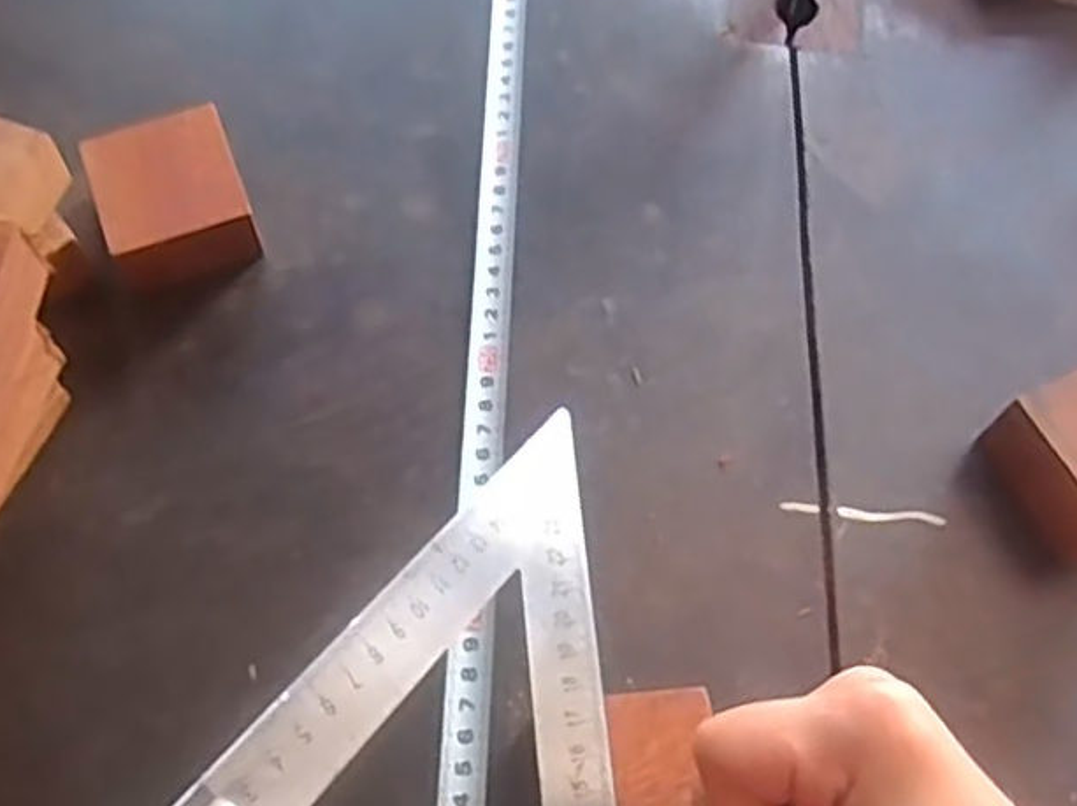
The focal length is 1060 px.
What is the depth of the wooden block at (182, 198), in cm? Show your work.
Edges: (145, 120), (194, 283)
Physical span ~ 6.8 cm
Span in the image = sqrt((194 - 145)**2 + (283 - 120)**2) = 170 px
Depth = focal length * physical span / span in the image = 1060 * 6.8 / 170 = 42.4 cm
